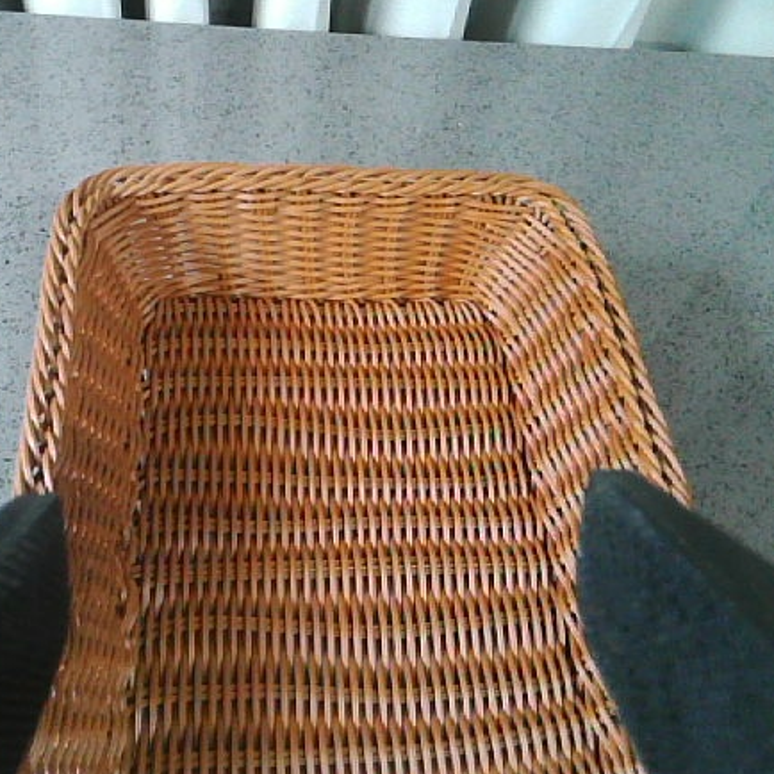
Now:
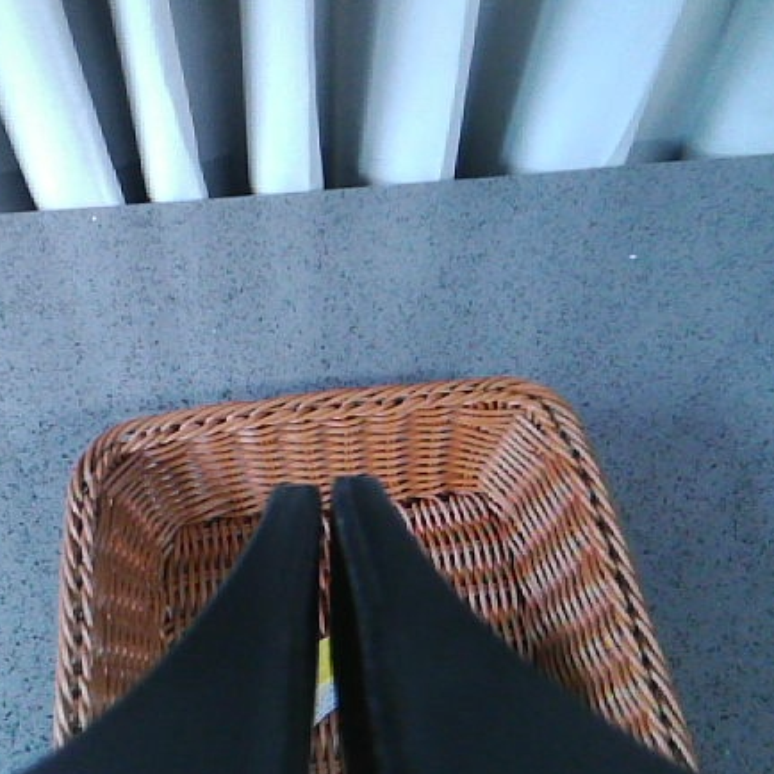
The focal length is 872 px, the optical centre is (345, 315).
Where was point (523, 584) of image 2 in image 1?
[515, 382]
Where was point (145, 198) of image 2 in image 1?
[143, 17]
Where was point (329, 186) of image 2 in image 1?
[335, 30]
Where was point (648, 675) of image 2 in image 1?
[650, 439]
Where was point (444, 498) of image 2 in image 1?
[439, 302]
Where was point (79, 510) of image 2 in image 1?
[65, 237]
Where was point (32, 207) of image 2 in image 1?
[24, 10]
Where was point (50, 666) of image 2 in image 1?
[13, 414]
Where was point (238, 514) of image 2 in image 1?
[225, 292]
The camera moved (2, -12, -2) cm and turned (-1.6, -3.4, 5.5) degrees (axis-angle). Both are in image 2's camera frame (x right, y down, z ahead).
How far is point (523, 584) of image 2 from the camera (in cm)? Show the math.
Match in image 1: (515, 382)
Lens distortion: small
With the camera's turn undone = (515, 382) rotated by (1.6, 3.4, -5.5) degrees = (574, 339)
Shift in y = 339 − 584 = -245 px
Pixels from centre = 339 − 315 = 24 px
Depth = (focal length × move down − pixels from centre × move ahead) / shift = (872 × (-12) − 24 × (-2)) / (-245) = (-10464 − (-48)) / (-245) = -10416 / (-245) = 42.5 cm
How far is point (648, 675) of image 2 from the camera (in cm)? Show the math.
Match in image 1: (650, 439)
Lens distortion: small
With the camera's turn undone = (650, 439) rotated by (1.6, 3.4, -5.5) degrees = (718, 384)
Shift in y = 384 − 675 = -291 px
Pixels from centre = 384 − 315 = 69 px
Depth = (focal length × move down − pixels from centre × move ahead) / shift = (872 × (-12) − 69 × (-2)) / (-291) = (-10464 − (-138)) / (-291) = -10326 / (-291) = 35.5 cm
